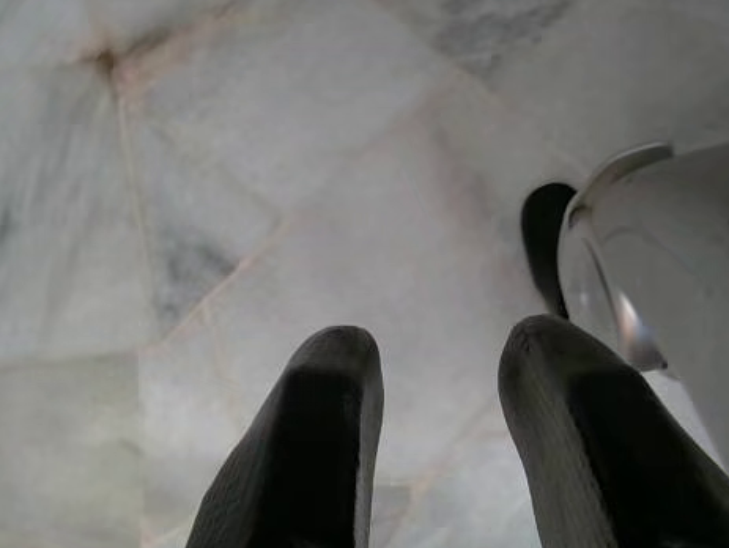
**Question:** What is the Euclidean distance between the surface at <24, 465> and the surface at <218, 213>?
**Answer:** 378 millimetres.

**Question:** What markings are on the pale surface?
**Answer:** It has grey smudges and thin pinkish-brown lines, like veined marble.

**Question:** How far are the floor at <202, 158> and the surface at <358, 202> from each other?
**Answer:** 175 millimetres.

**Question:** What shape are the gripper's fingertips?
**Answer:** They are rounded at the tips and widen towards the bottom of the picture.

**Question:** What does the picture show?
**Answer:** Two dark gripper fingers point over a pale, marble-like surface, with a shiny silvery object with a black part at the right edge.

